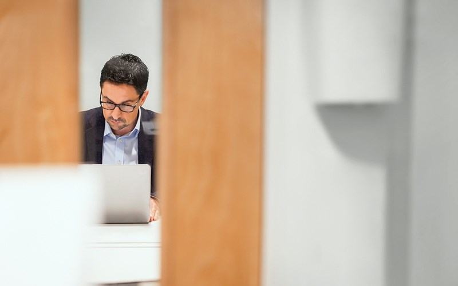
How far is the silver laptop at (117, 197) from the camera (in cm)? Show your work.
Endpoints: (80, 166), (150, 166)
True span ~ 22.5 cm
Span in pixels = 150 - 80 = 70 px
Focal length ~ 1010 px
Depth = focal length * true span / span in pixels = 1010 * 22.5 / 70 = 324.6 cm
